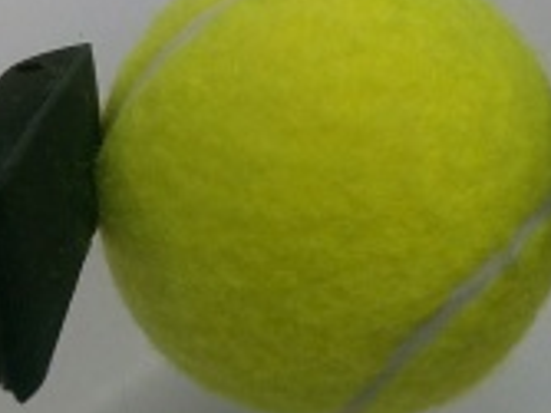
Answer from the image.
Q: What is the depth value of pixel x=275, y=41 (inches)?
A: 3.5
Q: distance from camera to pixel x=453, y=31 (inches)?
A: 3.6
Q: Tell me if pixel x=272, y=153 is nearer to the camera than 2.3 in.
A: no
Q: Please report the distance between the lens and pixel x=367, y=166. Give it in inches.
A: 3.4
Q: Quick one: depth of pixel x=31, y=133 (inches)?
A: 3.3
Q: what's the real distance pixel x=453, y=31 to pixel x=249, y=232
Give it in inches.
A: 1.5
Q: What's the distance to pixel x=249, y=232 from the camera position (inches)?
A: 3.6
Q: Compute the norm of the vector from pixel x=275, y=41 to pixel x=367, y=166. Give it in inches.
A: 0.8
